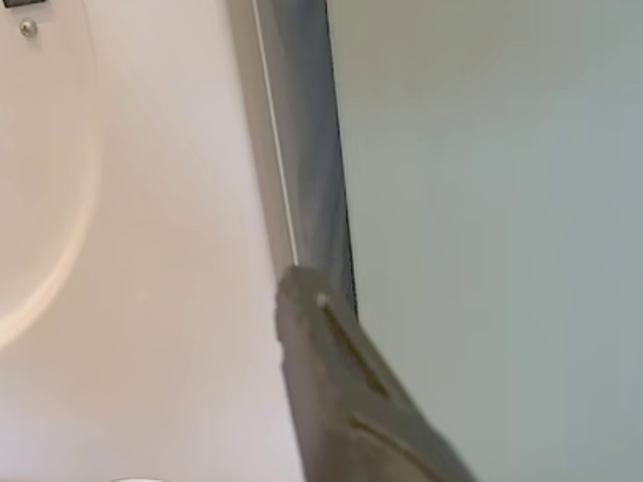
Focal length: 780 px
Let me know the depth of the surface at (258,166). (in centimeters) Digits only. 37.0
Estimate the camera's range to the surface at (51,136). (in centimeters) Digits only. 38.1
Please tell me whether the surface at (310,117) or the surface at (89,2) is farther from the camera. surface at (310,117)
What's the length of the vector from the surface at (258,166) to the surface at (604,271) in centimeters? Digits only. 16.7
What is the distance between the camera and the surface at (604,271) in centimeters? Digits only. 40.5
Estimate how far from the lens the surface at (176,259) is. (in centimeters) Digits only. 40.5
depth of the surface at (466,154)
(in centimeters) Digits only. 36.7
How far do you reckon the surface at (466,154) is from the surface at (310,117) in centimeters? Digits only. 7.0
